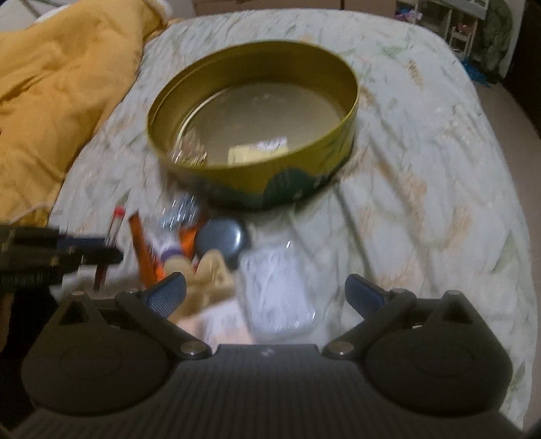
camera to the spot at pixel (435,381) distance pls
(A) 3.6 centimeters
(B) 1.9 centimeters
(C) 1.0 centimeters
A
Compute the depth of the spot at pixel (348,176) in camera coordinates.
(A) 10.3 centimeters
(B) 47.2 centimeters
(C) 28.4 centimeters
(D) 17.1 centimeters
C
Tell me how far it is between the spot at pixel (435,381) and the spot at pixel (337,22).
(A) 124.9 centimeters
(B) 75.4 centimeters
B
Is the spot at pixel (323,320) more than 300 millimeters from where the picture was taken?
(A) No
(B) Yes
A
